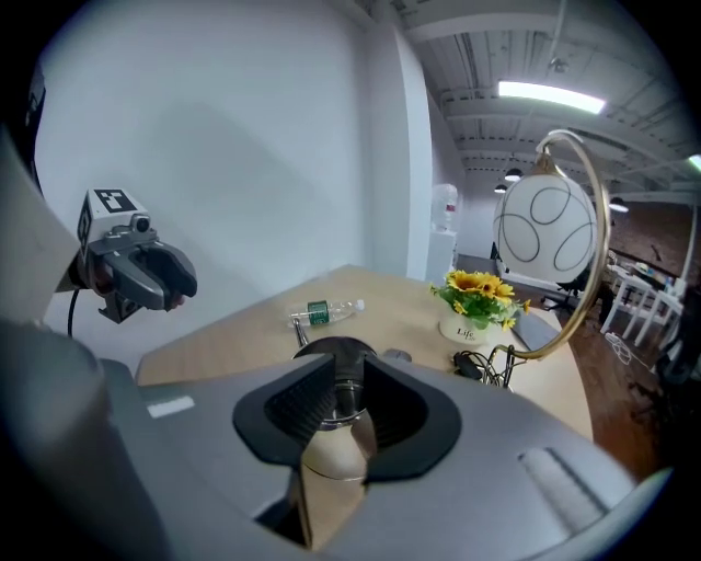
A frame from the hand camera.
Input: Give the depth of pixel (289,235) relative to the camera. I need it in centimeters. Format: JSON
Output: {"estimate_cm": 65.7}
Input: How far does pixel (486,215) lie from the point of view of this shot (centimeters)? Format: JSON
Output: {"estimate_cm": 412.9}
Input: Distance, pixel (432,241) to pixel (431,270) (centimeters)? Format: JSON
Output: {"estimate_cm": 29.6}
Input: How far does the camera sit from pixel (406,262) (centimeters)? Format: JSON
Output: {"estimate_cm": 106.0}
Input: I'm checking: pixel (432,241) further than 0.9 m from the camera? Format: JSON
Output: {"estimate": true}
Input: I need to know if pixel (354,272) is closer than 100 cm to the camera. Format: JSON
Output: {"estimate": true}
